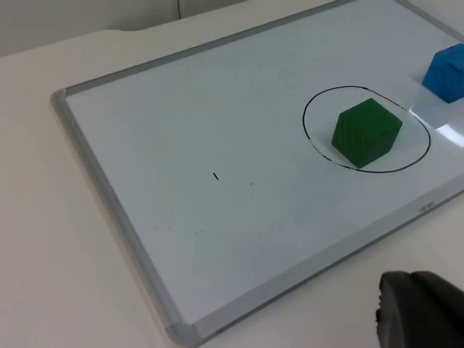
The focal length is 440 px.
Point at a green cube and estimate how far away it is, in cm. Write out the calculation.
Location: (366, 132)
Opposite edges: (344, 155), (385, 109)
Span in pixels = √((385 − 344)² + (155 − 109)²) = 62 px
Real span ≈ 6.7 cm
Depth = focal length × real span / span in pixels = 440 × 6.7 / 62 = 47.5 cm
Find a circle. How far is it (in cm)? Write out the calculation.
Location: (415, 138)
Opposite edges: (306, 103), (420, 160)
Span in pixels = √((420 − 306)² + (160 − 103)²) = 127 px
Real span ≈ 15.7 cm
Depth = focal length × real span / span in pixels = 440 × 15.7 / 127 = 54.4 cm
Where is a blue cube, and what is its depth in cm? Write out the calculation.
Location: (444, 79)
Opposite edges: (443, 50), (443, 99)
Span in pixels = 99 − 50 = 49 px
Real span ≈ 6.3 cm
Depth = focal length × real span / span in pixels = 440 × 6.3 / 49 = 56.6 cm
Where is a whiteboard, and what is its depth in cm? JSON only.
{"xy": [234, 203], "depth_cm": 47.9}
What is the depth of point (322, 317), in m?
0.400
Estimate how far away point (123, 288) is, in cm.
41.6
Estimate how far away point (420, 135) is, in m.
0.548
